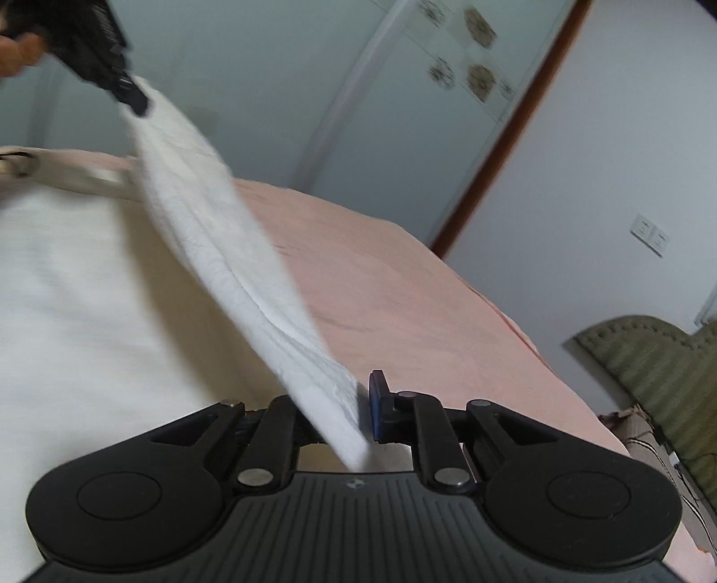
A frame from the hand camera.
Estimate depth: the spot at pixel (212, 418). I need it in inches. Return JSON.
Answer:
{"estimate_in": 3.1}
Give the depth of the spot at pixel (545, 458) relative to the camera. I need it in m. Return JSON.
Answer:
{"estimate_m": 0.057}
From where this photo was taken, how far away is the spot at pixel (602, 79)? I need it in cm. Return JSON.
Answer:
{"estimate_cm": 100.7}
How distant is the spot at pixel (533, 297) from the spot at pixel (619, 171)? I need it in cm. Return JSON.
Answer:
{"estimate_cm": 70.2}
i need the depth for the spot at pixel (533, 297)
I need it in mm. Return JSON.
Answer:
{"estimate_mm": 1292}
